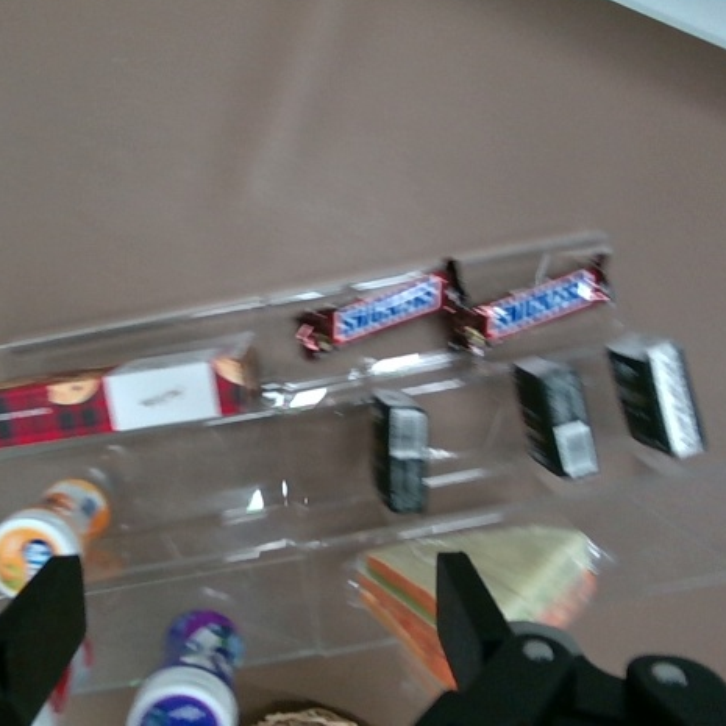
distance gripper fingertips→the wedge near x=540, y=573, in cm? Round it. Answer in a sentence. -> The straight-line distance between the gripper tips and the wedge near x=540, y=573 is 25 centimetres.
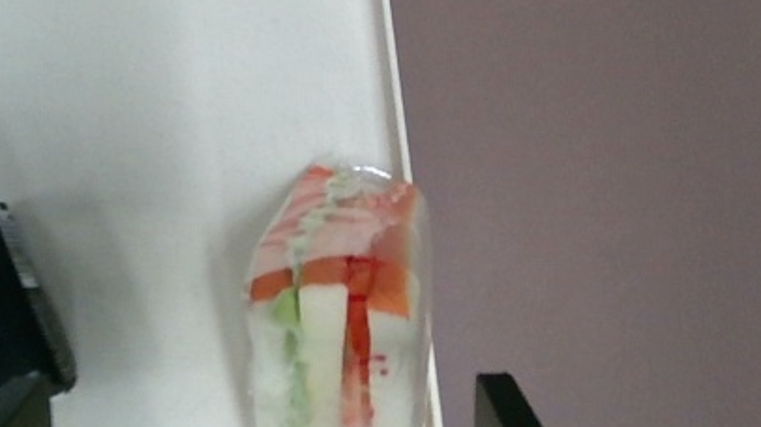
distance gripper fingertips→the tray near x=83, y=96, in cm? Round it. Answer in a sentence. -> The straight-line distance between the gripper tips and the tray near x=83, y=96 is 18 centimetres.
